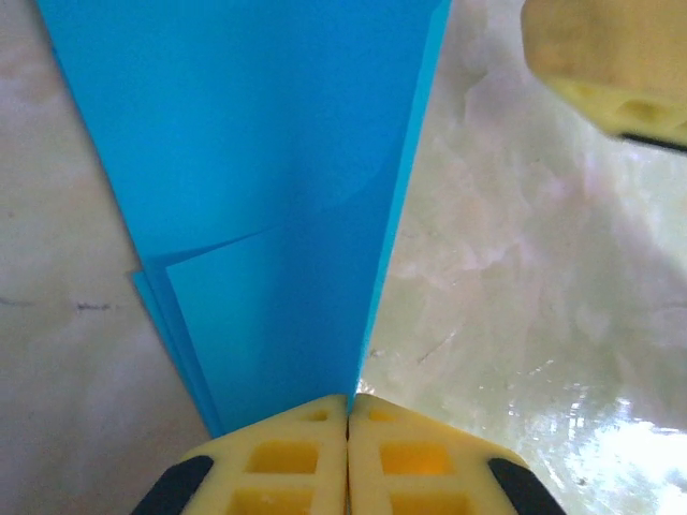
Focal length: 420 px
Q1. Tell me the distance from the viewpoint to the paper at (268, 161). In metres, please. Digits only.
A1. 0.096

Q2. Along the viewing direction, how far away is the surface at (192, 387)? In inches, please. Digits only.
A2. 3.2

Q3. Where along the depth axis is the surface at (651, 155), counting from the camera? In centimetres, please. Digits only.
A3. 22.4

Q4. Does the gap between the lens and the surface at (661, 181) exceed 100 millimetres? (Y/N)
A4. Y

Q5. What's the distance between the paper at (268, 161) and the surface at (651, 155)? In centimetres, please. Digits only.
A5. 22.5

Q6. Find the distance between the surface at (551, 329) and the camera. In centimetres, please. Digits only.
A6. 15.2

